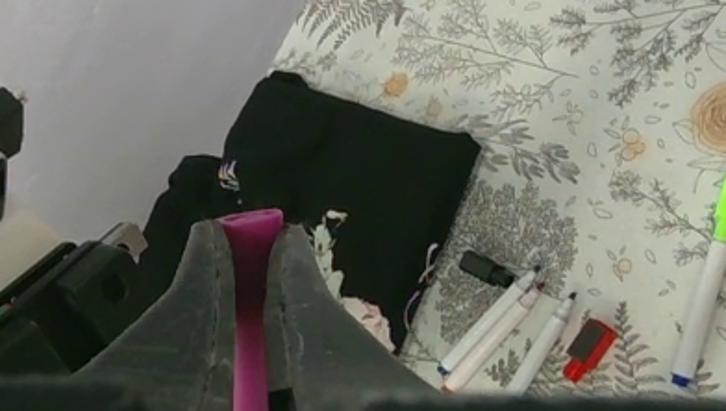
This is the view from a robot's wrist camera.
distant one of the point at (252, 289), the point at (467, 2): The point at (467, 2).
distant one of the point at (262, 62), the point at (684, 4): The point at (262, 62).
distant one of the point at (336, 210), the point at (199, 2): The point at (199, 2).
